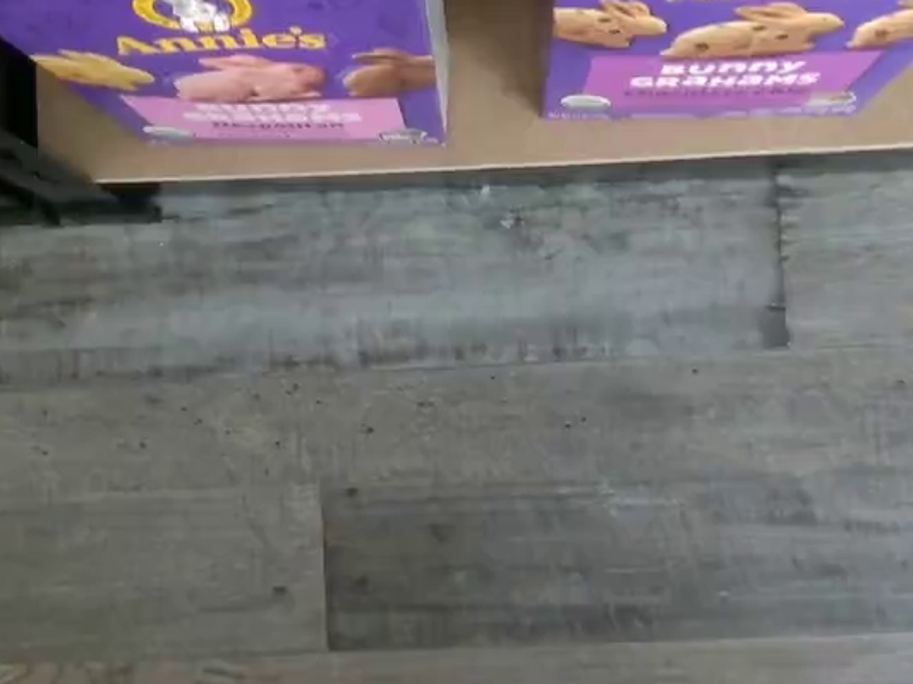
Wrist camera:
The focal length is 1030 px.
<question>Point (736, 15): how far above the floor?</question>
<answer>7.6 inches</answer>
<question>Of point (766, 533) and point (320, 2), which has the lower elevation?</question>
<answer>point (766, 533)</answer>
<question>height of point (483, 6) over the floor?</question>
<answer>2.9 inches</answer>
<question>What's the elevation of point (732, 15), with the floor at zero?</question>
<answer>7.6 inches</answer>
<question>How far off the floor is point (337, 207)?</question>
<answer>0.0 inches</answer>
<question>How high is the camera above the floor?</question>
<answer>21.0 inches</answer>
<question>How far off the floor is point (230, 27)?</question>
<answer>8.9 inches</answer>
